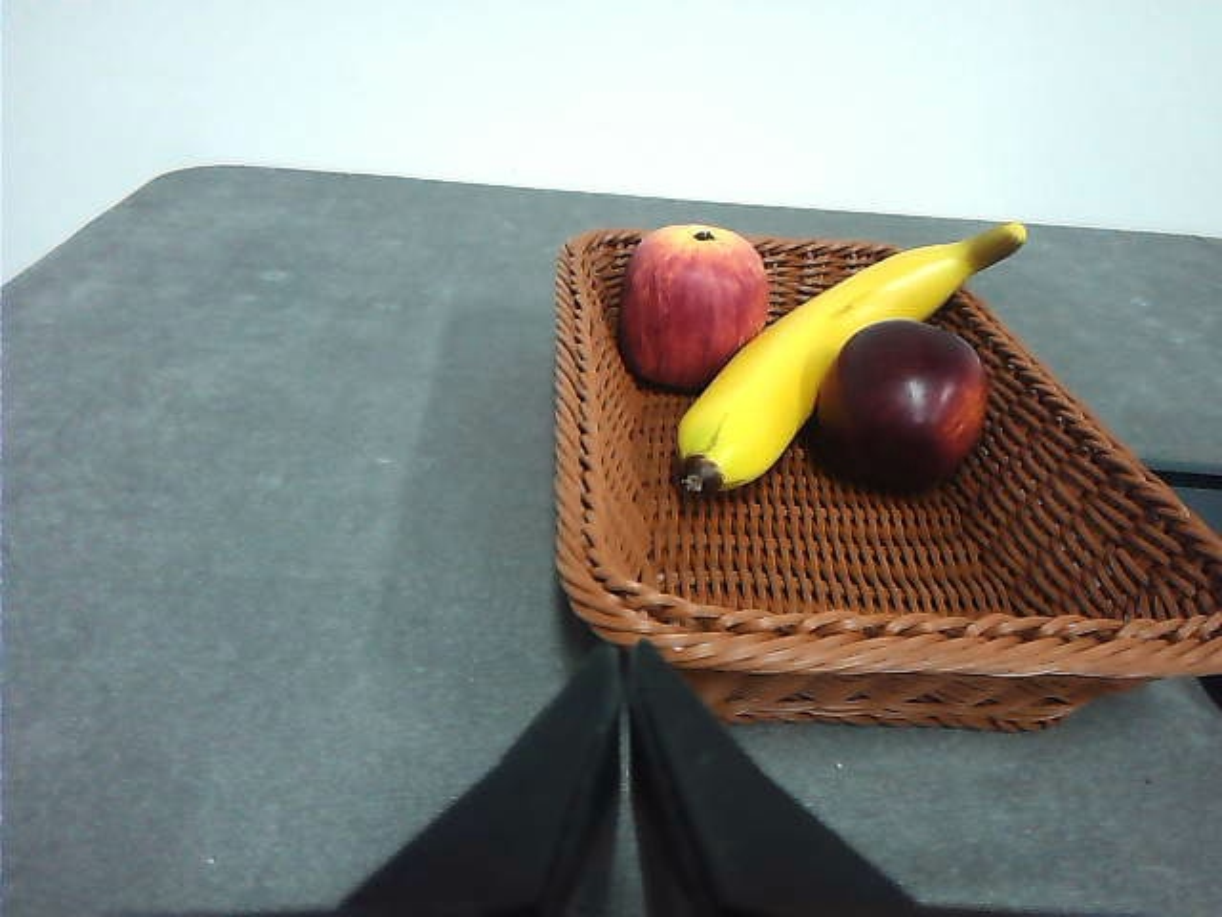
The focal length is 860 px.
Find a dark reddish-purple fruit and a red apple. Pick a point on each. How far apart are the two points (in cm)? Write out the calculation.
Dark reddish-purple fruit: at (902, 400), depth: about 32.8 cm
Red apple: at (692, 304), depth: about 38.1 cm
Difference across the image: about 8.8 cm
Depth difference = 38.1 - 32.8 = 5.3 cm
Total distance = sqrt(difference across the image^2 + depth difference^2) = sqrt(8.8^2 + 5.3^2) = 10.3 cm
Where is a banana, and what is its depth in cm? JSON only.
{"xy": [812, 348], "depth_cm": 37.0}
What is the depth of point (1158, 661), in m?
0.22
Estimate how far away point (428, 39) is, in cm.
63.3
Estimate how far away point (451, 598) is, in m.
0.30
